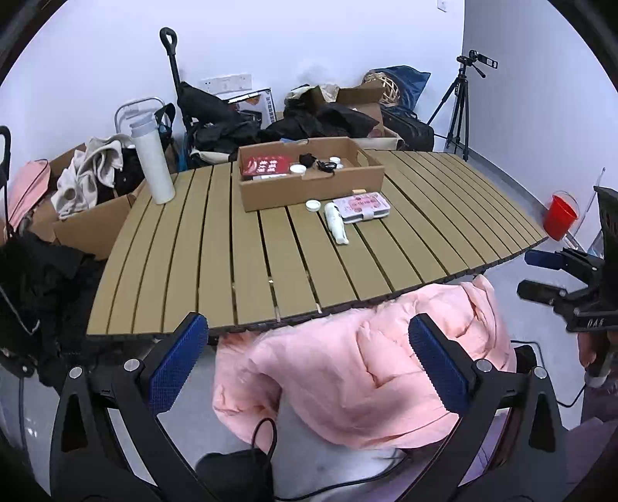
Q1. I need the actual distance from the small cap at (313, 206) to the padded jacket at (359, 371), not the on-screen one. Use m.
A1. roughly 0.337 metres

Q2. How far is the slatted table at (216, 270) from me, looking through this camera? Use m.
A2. roughly 0.365 metres

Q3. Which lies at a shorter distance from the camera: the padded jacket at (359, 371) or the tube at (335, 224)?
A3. the padded jacket

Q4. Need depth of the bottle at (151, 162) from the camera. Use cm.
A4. roughly 43.2 centimetres

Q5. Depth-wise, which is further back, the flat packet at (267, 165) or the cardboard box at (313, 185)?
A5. the flat packet

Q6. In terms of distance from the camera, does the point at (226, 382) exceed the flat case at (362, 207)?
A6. no

